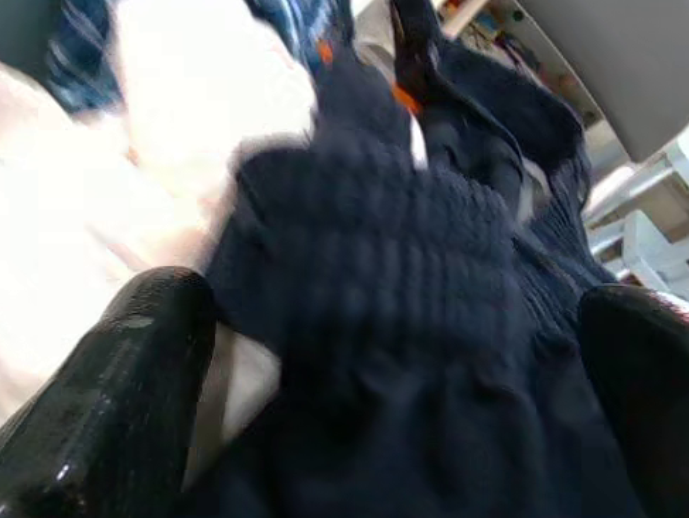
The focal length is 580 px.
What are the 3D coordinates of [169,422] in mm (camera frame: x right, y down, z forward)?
(-23, 22, 76)

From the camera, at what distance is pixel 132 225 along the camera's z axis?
118 millimetres

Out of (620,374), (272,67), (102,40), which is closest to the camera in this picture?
(620,374)

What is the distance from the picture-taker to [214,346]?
0.102 m

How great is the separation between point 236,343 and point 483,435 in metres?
0.046

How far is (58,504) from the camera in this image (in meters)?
0.056

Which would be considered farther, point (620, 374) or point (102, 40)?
point (102, 40)

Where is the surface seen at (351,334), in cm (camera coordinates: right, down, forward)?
(0.1, 1.3, 9.8)

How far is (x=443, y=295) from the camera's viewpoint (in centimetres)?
10.5

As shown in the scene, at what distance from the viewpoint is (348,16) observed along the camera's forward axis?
12.88 inches

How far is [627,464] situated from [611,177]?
76.7 cm

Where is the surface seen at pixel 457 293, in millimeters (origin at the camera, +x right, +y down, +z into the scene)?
(21, 6, 107)

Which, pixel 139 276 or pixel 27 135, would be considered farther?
pixel 27 135

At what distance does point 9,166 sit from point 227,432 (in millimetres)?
79

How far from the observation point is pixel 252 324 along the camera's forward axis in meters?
0.101

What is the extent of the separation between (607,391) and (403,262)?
40 millimetres

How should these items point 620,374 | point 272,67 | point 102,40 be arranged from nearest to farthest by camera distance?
point 620,374
point 272,67
point 102,40

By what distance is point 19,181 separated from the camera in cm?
12.7

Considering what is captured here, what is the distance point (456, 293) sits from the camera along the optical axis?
0.107 metres

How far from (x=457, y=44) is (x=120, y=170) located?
0.654 feet

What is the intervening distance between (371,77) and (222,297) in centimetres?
13.8

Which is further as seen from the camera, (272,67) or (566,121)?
(566,121)

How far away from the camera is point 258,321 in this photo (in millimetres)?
101
